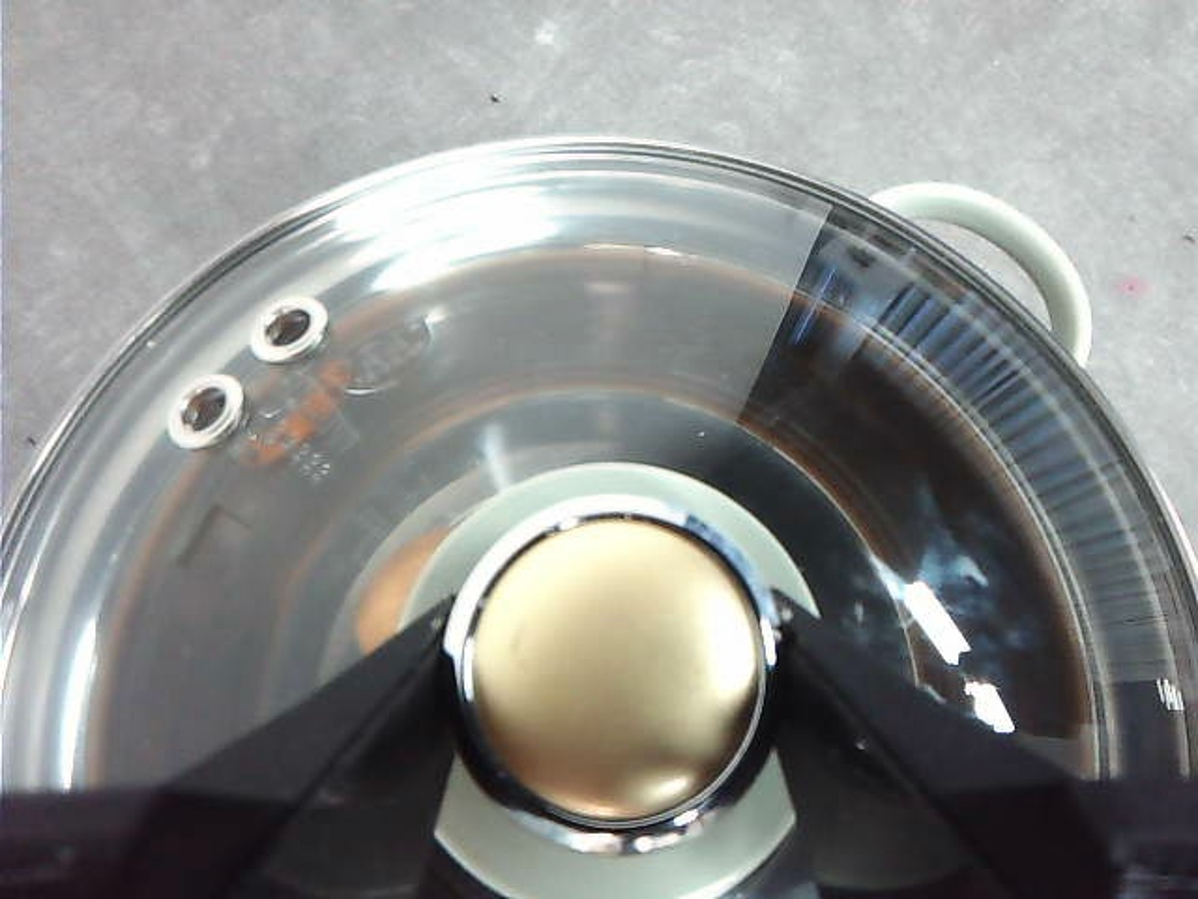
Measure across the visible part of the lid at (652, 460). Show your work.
Physical span ≈ 20.9 cm
Opposite edges: (40, 468), (1133, 455)
Span in the image = sqrt((1133 - 40)^2 + (468 - 455)^2) = 1093 px
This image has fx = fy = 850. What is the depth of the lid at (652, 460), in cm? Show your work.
Distance from the camera = focal length * physical span / span in the image = 850 * 20.9 / 1093 = 16.3 cm
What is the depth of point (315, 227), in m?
0.180
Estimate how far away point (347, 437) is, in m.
0.172
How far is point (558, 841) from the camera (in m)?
0.084
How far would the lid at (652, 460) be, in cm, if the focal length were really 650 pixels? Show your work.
Distance from the camera = focal length * physical span / span in the image = 650 * 20.9 / 1093 = 12.4 cm
